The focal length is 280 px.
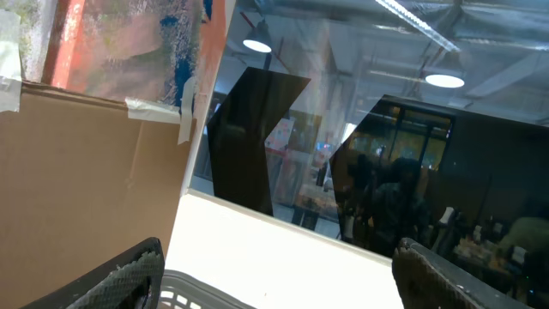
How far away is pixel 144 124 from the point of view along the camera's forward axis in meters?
0.665

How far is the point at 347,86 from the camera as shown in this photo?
0.782 m

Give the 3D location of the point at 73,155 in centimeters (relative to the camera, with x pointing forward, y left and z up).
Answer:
(51.8, 38.2, -0.2)

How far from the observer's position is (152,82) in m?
0.659

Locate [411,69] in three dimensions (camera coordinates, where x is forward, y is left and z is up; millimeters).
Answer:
(736, -358, 226)

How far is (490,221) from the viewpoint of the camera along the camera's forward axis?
0.697m

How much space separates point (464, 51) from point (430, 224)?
1.490ft

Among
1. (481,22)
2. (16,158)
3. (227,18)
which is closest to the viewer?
(16,158)

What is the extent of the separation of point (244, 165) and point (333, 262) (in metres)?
0.381

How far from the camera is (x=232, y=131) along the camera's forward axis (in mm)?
882

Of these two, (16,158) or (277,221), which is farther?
(277,221)

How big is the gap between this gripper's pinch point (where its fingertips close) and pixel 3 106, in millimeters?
516

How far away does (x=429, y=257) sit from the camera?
0.076 m

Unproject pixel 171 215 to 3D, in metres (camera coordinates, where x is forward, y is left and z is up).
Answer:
(0.856, 0.325, -0.188)

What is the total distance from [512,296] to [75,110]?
1057mm

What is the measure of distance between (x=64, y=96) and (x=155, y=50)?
23.4 cm

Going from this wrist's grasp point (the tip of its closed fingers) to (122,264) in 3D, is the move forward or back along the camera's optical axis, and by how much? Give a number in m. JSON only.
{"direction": "back", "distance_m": 0.022}

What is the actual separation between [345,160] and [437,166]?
236 mm

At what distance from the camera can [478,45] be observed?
69.2 centimetres

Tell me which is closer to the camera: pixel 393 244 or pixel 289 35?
pixel 393 244

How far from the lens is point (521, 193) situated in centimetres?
68.2

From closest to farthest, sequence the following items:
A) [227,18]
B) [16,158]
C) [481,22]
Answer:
[16,158]
[481,22]
[227,18]

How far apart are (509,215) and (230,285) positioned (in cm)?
77.7

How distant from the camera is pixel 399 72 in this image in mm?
744

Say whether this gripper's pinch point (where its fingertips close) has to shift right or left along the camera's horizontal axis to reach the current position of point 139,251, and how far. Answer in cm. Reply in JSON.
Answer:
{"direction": "left", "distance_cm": 4.0}

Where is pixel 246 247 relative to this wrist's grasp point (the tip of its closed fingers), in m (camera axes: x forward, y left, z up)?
(0.740, 0.089, -0.244)

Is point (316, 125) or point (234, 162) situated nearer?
point (316, 125)
